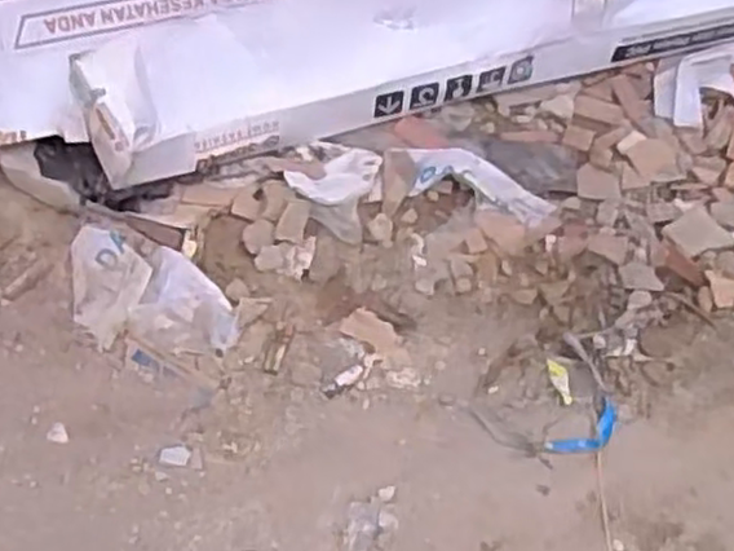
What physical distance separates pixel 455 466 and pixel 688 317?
0.613 metres

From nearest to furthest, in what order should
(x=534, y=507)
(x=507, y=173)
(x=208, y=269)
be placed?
1. (x=534, y=507)
2. (x=208, y=269)
3. (x=507, y=173)

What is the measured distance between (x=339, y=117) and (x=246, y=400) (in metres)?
0.663

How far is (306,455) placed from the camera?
1593 mm

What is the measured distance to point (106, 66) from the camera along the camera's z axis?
5.651 ft

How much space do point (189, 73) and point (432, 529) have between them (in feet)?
3.323

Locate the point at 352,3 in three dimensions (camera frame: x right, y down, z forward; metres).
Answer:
(-0.032, -0.556, 1.852)

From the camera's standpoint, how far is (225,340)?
1.687 m

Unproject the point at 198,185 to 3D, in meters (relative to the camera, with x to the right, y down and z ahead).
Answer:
(-0.348, -0.184, 1.827)

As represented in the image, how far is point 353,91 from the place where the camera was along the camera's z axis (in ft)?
6.284

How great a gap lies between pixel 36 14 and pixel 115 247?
44.9cm

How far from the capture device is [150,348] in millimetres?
1653

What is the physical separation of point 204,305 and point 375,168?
0.486m

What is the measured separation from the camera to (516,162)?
6.576ft

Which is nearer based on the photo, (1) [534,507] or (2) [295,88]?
(1) [534,507]

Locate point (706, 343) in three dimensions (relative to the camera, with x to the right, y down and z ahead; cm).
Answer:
(68.4, 13.8, 181.5)

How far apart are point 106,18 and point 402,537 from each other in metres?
1.115

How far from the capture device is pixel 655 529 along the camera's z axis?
63.22 inches

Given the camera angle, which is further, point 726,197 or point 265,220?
point 726,197

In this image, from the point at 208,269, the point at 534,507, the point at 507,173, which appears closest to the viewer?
the point at 534,507

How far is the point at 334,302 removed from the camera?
5.781 feet

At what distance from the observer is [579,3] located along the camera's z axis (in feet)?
6.625

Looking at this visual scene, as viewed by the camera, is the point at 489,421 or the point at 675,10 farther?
the point at 675,10
